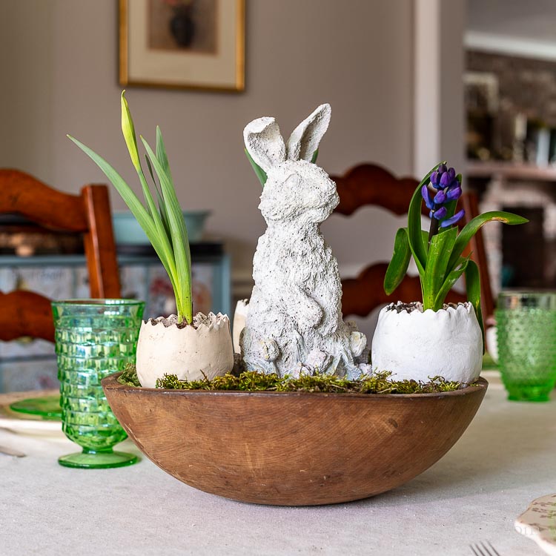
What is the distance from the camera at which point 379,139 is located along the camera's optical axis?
10.4ft

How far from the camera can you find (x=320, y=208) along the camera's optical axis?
2.11 feet

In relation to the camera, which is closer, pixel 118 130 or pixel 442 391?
pixel 442 391

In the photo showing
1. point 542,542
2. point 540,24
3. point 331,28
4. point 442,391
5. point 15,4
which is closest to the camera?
point 542,542

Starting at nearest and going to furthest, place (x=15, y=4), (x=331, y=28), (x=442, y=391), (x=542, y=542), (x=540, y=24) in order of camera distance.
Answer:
(x=542, y=542), (x=442, y=391), (x=15, y=4), (x=331, y=28), (x=540, y=24)

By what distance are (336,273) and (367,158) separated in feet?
8.30

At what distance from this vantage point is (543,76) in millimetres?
7512

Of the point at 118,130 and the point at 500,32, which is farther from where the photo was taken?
the point at 500,32

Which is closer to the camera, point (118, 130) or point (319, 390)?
point (319, 390)

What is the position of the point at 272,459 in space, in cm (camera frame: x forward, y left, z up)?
(54, 0, -12)

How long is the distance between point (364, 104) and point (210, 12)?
0.70 meters

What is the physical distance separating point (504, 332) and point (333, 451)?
57cm

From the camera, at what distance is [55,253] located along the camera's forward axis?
2.37 m

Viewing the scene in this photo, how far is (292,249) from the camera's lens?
64 cm

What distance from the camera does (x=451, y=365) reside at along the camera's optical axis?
603 millimetres

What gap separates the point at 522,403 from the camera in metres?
1.06

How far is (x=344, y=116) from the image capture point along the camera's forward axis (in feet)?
10.1

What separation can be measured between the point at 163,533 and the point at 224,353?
139mm

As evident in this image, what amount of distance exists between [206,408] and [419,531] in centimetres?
17

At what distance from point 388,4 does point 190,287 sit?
9.15 feet

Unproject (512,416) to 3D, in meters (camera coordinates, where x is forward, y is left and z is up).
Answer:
(0.98, -0.29, -0.17)

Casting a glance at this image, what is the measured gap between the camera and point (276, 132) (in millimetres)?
653

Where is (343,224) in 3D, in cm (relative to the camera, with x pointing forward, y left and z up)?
(310, -26, 21)
